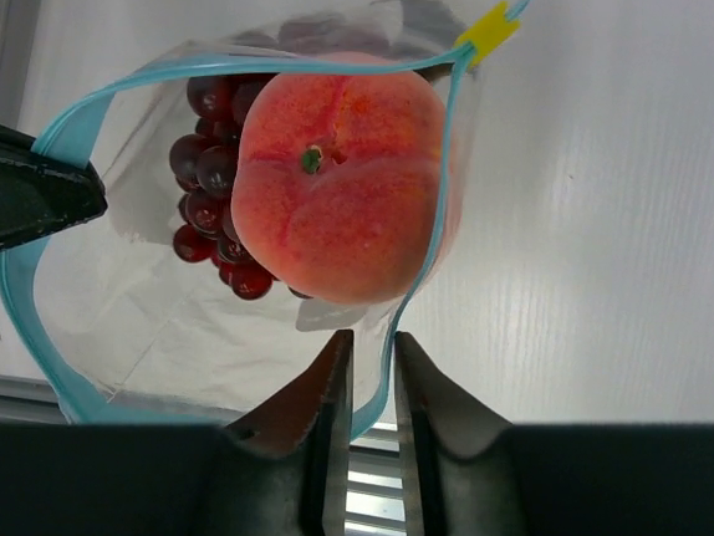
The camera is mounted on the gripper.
Q1. When you look at this photo, can you tell me which of the two, the spot at (602,83) or the spot at (13,235), is positioned farther away from the camera that took it?
A1. The spot at (602,83).

Q2. Which is nearer to the camera, would you say: the spot at (301,195) or the spot at (204,19)?
A2. The spot at (301,195).

Q3. Quick one: depth of the spot at (514,95)? Roughly is fine.
A3. About 262 mm.

Q4. Okay, the spot at (325,93) versus the spot at (392,527): which one's closer to the camera?
A4. The spot at (325,93).

